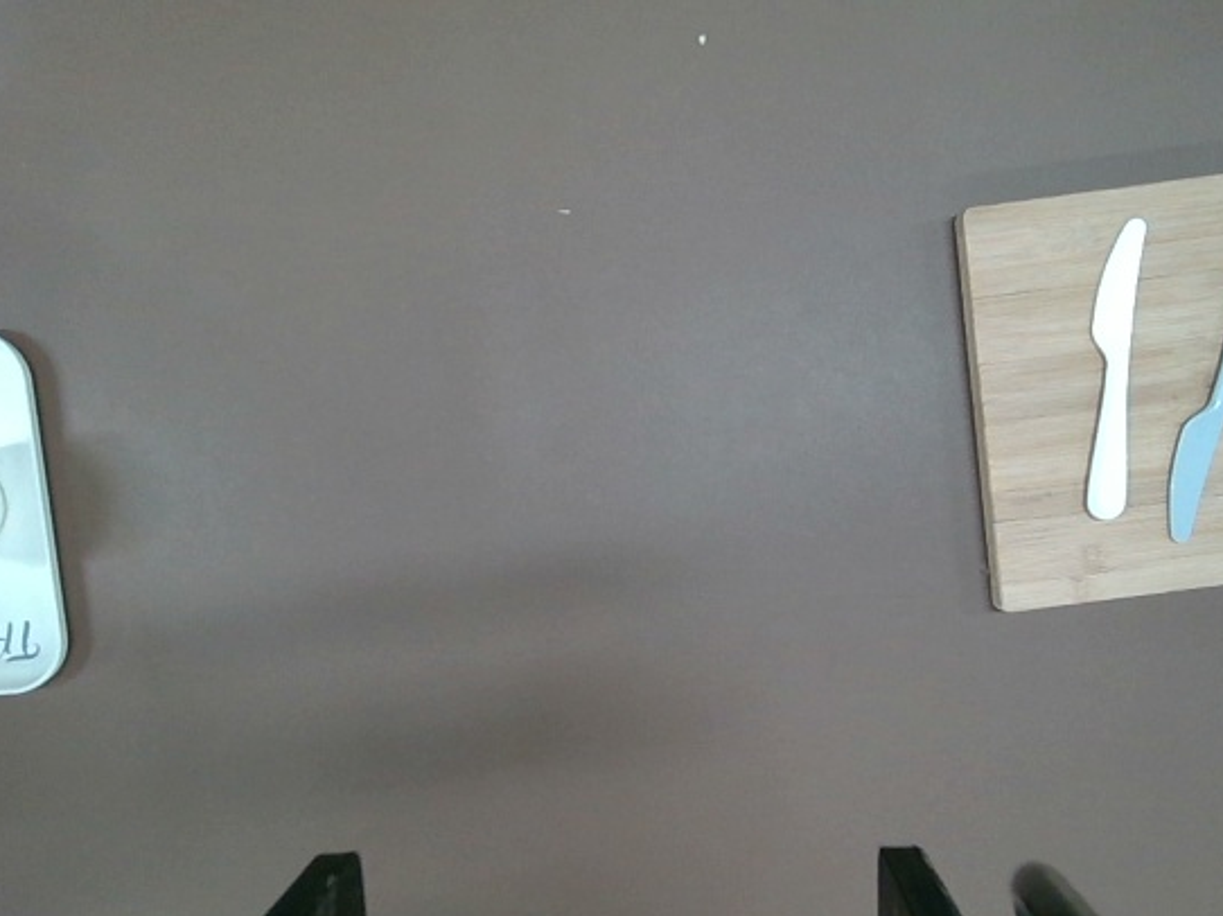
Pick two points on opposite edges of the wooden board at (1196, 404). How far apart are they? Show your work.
Actual size: about 23.7 cm
Edge pixels: (1169, 183), (1219, 584)
Size in pixels = sqrt((1219 - 1169)^2 + (584 - 183)^2) = 404 px
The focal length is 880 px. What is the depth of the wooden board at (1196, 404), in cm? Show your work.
Distance from the camera = focal length * actual size / size in pixels = 880 * 23.7 / 404 = 51.6 cm
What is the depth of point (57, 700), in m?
0.54
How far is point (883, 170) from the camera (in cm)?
51.2
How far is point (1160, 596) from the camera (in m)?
0.53
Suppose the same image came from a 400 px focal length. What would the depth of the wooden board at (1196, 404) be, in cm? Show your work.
Distance from the camera = focal length * actual size / size in pixels = 400 * 23.7 / 404 = 23.5 cm
